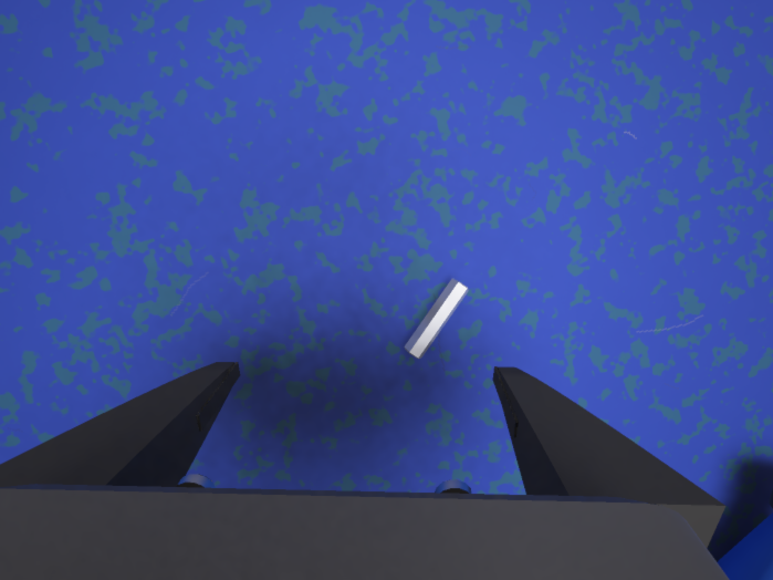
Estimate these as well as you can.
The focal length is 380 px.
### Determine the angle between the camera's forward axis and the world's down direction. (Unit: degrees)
7

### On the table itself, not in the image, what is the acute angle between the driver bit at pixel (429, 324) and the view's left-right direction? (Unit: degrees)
55

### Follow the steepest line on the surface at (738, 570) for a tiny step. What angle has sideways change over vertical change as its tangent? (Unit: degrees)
19

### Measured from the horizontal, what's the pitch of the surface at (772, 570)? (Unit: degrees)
86

